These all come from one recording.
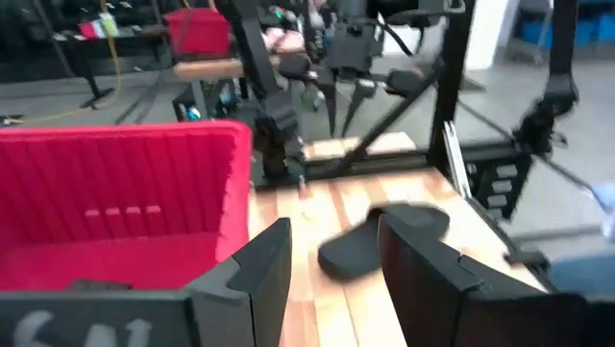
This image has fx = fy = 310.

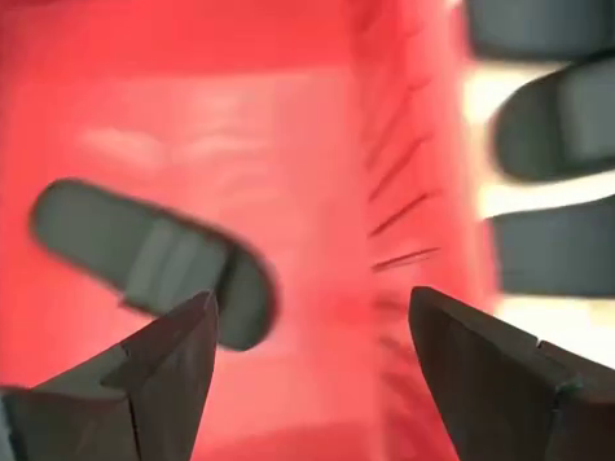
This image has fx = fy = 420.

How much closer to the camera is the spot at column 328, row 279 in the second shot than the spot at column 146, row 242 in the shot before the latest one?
0.12 meters
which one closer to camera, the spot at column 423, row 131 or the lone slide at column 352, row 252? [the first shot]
the lone slide at column 352, row 252
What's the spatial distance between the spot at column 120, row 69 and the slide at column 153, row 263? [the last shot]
approx. 0.24 meters
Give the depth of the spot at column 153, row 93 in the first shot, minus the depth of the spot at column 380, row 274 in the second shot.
3.58 meters
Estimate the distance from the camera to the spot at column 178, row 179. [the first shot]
approx. 0.49 meters
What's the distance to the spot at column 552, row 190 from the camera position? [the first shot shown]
approx. 2.04 meters
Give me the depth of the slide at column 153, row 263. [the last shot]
approx. 0.35 meters
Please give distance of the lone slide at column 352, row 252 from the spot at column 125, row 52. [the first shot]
approx. 5.21 meters
